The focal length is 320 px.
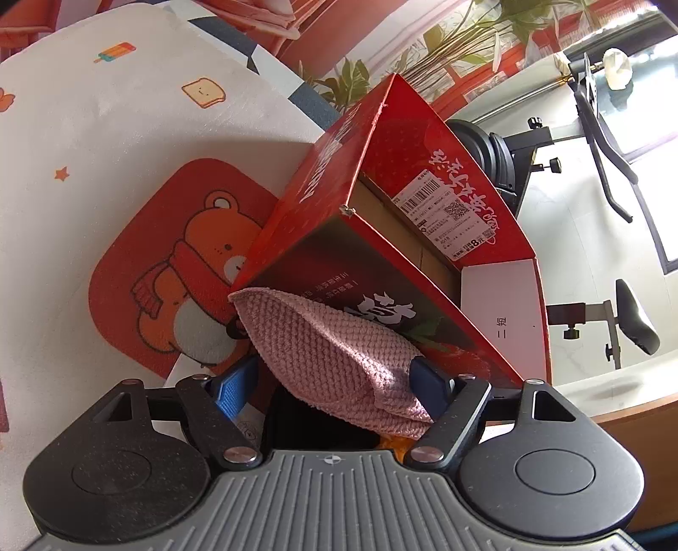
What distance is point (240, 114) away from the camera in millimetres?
282

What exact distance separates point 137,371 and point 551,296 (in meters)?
1.262

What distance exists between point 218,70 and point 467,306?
42.2 centimetres

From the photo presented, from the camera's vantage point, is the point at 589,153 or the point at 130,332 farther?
the point at 589,153

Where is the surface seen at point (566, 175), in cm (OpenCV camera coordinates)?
(93.8, -44.6, 95.7)

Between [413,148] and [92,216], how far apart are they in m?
0.307

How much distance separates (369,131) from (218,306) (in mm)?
153

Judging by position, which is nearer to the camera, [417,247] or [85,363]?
[85,363]

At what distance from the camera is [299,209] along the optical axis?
0.182 meters

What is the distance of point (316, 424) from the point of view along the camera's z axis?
0.633 feet

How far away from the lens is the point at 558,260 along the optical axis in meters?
0.988

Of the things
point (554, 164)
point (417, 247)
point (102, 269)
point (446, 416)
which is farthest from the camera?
point (554, 164)

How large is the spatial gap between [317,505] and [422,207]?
0.366m

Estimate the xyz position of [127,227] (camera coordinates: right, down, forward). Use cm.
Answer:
(-14.2, -4.0, 18.2)

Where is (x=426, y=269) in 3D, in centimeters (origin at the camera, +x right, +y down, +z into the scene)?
(12.1, -2.1, 39.6)

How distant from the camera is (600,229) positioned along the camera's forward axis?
855 millimetres

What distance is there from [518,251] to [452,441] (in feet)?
1.297

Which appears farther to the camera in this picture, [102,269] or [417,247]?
[417,247]

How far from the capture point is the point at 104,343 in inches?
6.02

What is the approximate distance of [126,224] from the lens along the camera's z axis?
0.597ft

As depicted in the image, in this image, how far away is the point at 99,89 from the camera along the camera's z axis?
0.181 metres

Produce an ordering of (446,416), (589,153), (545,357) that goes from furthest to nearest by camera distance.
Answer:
(589,153)
(545,357)
(446,416)

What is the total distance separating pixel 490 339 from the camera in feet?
1.119
